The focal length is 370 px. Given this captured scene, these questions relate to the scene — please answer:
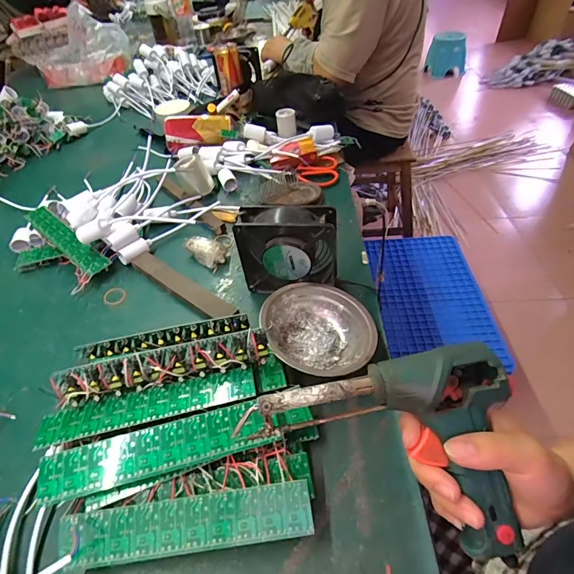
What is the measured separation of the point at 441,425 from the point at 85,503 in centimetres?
29.3

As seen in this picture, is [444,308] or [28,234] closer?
[28,234]

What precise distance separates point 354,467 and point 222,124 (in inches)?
27.23

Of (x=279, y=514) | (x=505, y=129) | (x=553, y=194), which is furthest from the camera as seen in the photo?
(x=505, y=129)

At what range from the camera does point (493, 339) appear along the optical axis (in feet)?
3.207

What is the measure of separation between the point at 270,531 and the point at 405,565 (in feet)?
0.363

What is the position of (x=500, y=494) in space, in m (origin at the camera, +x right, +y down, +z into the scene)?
(0.147, 0.142, 0.260)

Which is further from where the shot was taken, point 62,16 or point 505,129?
point 505,129

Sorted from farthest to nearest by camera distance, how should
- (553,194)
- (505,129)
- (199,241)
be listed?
1. (505,129)
2. (553,194)
3. (199,241)

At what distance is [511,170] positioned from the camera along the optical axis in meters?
2.000

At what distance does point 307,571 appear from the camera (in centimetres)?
30.3

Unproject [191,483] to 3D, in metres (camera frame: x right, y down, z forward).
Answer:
(-0.083, 0.171, 0.322)

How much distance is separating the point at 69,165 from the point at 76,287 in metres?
0.506

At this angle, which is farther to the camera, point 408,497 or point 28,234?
point 28,234

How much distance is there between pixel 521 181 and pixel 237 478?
2181 millimetres

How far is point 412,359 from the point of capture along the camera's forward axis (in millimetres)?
267

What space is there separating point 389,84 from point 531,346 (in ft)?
3.295

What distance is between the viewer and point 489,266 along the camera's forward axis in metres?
1.539

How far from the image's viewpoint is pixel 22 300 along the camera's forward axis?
21.29 inches

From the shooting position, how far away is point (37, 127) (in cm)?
89.3

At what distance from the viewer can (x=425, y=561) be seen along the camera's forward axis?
0.300 m

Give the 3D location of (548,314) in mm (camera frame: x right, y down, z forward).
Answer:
(955, 99, 1372)

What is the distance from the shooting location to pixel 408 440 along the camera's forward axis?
27.1 cm
